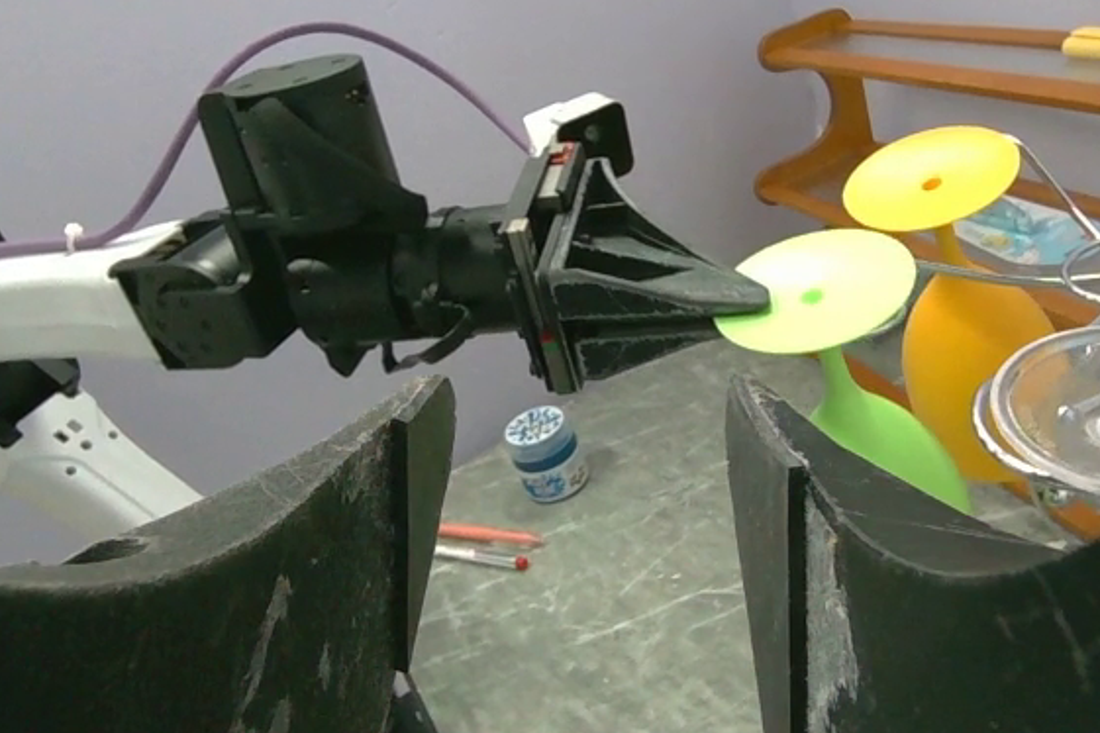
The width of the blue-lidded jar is 62 mm.
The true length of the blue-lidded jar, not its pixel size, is 88 mm.
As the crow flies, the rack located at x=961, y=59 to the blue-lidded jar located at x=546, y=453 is 490 mm.
